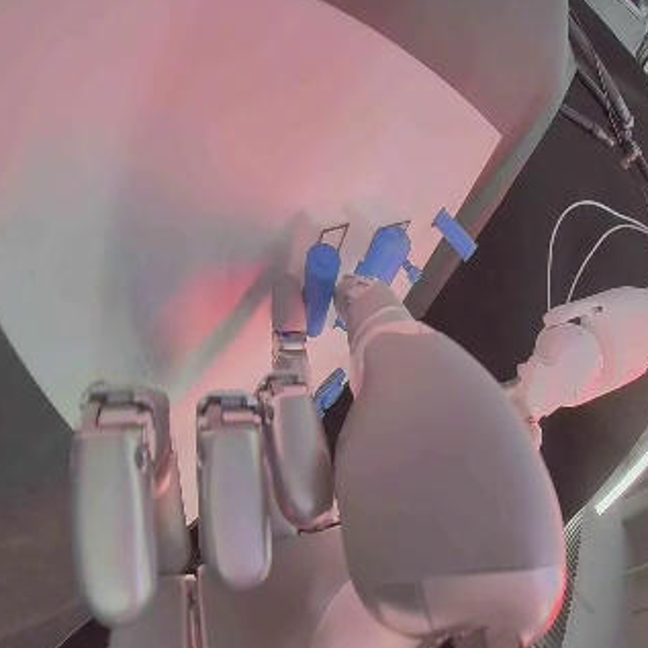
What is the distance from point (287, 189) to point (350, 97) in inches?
1.43

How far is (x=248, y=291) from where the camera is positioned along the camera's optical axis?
4.83 inches

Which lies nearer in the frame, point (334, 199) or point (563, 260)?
point (334, 199)

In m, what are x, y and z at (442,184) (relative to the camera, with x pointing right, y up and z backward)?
(0.095, 0.094, -0.206)

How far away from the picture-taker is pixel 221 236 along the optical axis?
9.2 cm

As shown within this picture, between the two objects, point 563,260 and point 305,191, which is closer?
point 305,191

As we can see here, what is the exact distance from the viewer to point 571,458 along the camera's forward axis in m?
0.668

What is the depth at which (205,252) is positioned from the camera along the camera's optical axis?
0.298 ft

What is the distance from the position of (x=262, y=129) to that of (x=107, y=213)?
0.047 meters

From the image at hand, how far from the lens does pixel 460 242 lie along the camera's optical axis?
21.9 centimetres

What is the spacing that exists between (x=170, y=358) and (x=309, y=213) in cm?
7.8

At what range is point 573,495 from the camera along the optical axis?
2.186 feet

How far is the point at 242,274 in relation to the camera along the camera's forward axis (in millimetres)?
113

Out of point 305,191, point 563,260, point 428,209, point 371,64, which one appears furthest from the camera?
point 563,260

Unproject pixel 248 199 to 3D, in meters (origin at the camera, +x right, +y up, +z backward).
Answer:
(-0.026, 0.035, -0.090)

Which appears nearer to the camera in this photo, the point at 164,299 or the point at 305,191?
the point at 164,299

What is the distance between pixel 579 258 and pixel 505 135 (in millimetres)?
439

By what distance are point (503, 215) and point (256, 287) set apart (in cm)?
68.1

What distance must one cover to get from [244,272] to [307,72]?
0.066 metres

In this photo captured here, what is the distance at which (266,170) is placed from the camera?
8.8cm

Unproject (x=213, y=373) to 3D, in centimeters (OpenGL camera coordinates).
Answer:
(-6.0, -2.0, -14.1)

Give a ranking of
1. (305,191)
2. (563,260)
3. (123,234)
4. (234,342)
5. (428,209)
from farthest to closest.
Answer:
(563,260)
(428,209)
(234,342)
(305,191)
(123,234)

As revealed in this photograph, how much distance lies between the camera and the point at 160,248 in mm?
76
